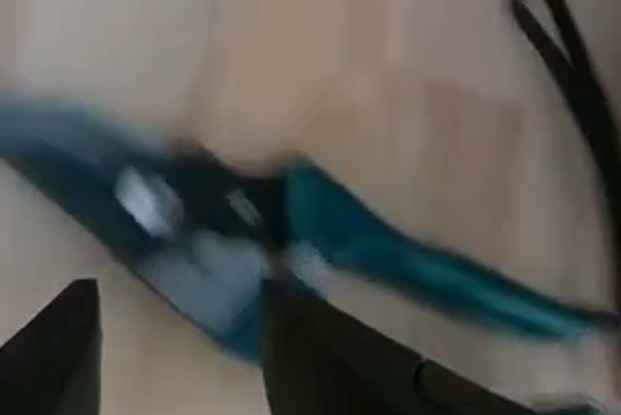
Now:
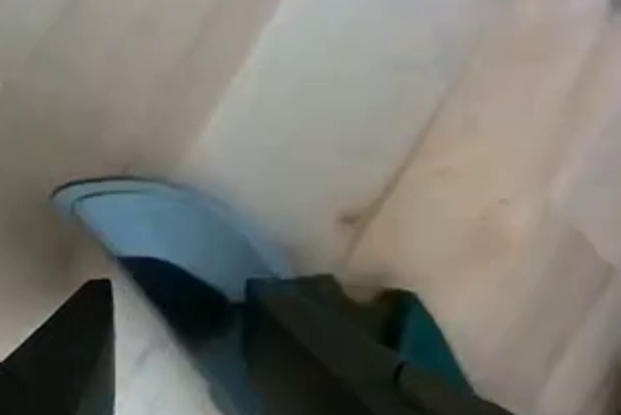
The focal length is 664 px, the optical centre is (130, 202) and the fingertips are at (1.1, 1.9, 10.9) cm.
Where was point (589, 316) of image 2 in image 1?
[517, 157]
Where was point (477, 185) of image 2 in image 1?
[299, 63]
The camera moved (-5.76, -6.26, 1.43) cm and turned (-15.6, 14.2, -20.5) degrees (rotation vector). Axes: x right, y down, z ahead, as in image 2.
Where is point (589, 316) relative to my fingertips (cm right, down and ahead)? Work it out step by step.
Match in image 1: (517, 157)
Lens distortion: small
Corrected for the turn = (517, 157) rotated by (15.6, -14.2, 20.5) degrees = (353, 89)
Disparity in x = 353 - 589 = -236 px
Pixels from centre = 353 - 130 = 223 px
Depth = (focal length * move right - pixels from centre * move ahead) / disparity = (664 * (-5.76) - 223 * 1.43) / (-236) = (-3824.64 - 318.89) / (-236) = -4143.53 / (-236) = 17.6 cm
Right of the camera ≈ 12.4 cm
Down from the camera ≈ 3.1 cm
Offset = (right, down, depth) - fingertips = (12.4, 3.1, 17.6) - (1.1, 1.9, 10.9) = (11.3, 1.2, 6.7) cm
Between the fingers? no
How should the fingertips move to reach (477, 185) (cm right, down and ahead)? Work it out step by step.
Match in image 1: (299, 63)
Lens distortion: small
Corrected for the turn = (299, 63) rotated by (15.6, -14.2, 20.5) degrees = (213, -84)
Disparity in y = -84 - 185 = -269 px
Pixels from centre = -84 - 202 = -286 px
Depth = (focal length * move down - pixels from centre * move ahead) / disparity = (664 * (-6.26) - (-286) * 1.43) / (-269) = (-4156.64 - (-408.98)) / (-269) = -3747.66 / (-269) = 13.9 cm
Right of the camera = (x - centre x) * depth / focal length = (477 - 130) * 13.9 / 664 = 7.3 cm
Down from the camera = (y - centre y) * depth / focal length = (185 - 202) * 13.9 / 664 = -0.4 cm
Offset = (right, down, depth) - fingertips = (7.3, -0.4, 13.9) - (1.1, 1.9, 10.9) = (6.2, -2.3, 3.0) cm
Between the fingers? no
